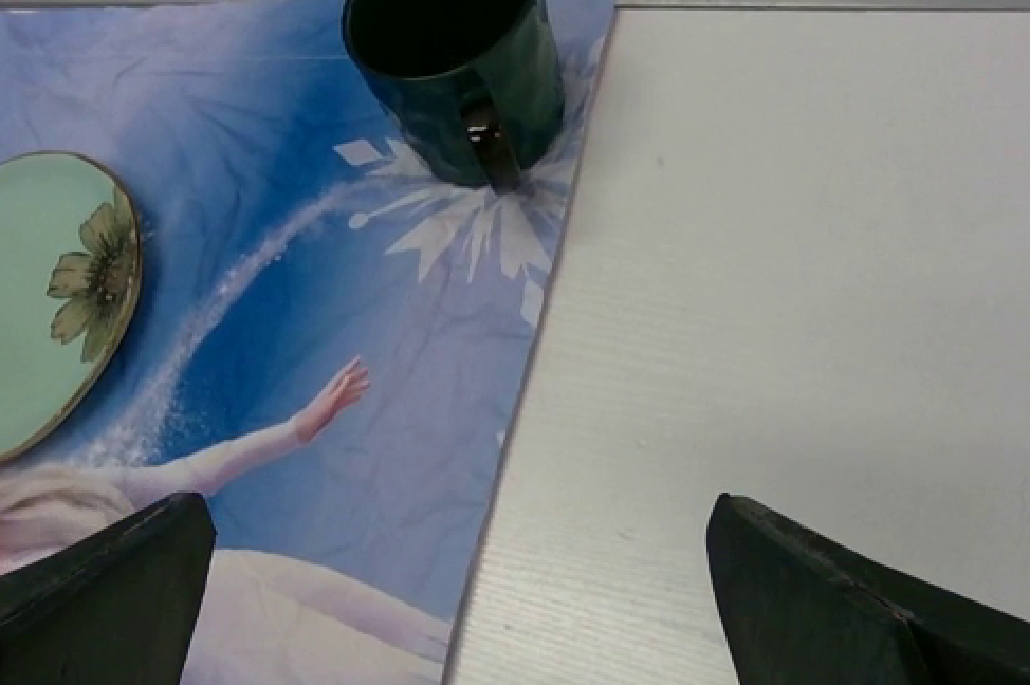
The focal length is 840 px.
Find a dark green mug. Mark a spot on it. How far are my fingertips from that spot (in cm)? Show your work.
Where the fingertips would meet: at (453, 511), depth ≈ 14.9 cm
Dark green mug: at (460, 39), depth ≈ 41.2 cm
Forward = object depth − fingertip depth = 41.2 − 14.9 = 26.3 cm
Right of the fingertips ≈ 0.3 cm
Down from the fingertips ≈ -19.7 cm
Total distance = √(forward² + right² + down²) = √(26.3² + 0.3² + (-19.7)²) = 32.9 cm
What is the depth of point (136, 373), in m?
0.436
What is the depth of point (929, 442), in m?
0.313
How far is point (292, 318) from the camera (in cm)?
41.9
